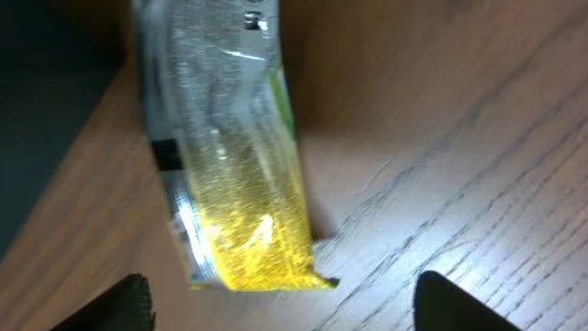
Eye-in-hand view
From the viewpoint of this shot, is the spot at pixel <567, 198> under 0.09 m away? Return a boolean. false
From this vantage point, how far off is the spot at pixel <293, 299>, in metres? approximately 0.166 m
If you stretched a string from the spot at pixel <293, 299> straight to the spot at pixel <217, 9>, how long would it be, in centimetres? approximately 11.2 cm
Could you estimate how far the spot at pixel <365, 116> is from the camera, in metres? approximately 0.145 m
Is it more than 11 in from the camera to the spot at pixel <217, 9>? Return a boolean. false
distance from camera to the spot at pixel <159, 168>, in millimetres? approximately 131 mm
